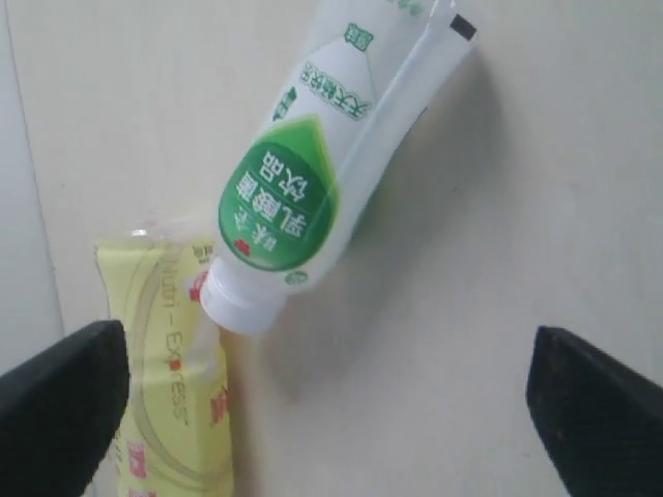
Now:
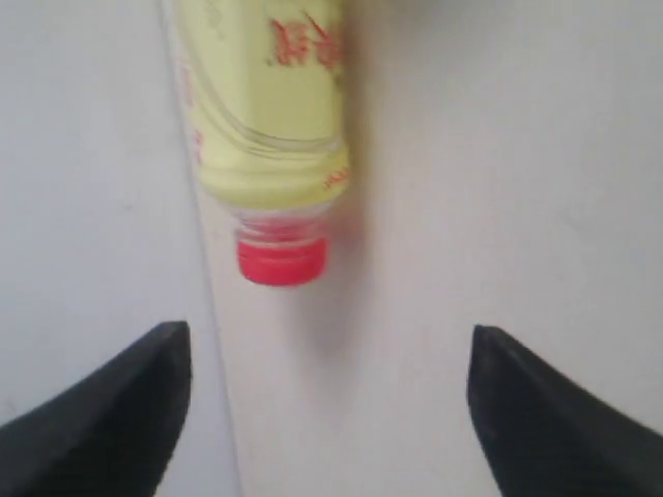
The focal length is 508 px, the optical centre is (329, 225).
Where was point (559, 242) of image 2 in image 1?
out of view
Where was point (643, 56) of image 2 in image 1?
[343, 400]
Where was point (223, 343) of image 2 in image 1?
out of view
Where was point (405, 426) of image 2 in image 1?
out of view
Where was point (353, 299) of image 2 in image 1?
out of view
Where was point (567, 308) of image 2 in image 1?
out of view
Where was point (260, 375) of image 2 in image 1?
out of view
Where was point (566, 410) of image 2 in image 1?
on the gripper
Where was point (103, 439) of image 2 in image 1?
on the gripper
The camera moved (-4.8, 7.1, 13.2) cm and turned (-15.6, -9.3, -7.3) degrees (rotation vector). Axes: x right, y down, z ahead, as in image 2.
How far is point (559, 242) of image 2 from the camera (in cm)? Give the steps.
Same point in image 1: out of view, so can't triangulate
Depth by eye ~ 18.3 cm
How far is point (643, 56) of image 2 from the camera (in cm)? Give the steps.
Same point in image 1: (343, 400)
Lens distortion: small
Without the rotation = (343, 400) rotated by (15.6, 9.3, 7.3) degrees = (411, 262)
Parallax in x = 411 - 643 = -232 px
Pixels from centre = 411 - 329 = 82 px
Depth = (focal length * move right - pixels from centre * move ahead) / parallax = (508 * (-4.8) - 82 * 13.2) / (-232) = (-2438.4 - 1082.4) / (-232) = -3520.8 / (-232) = 15.2 cm
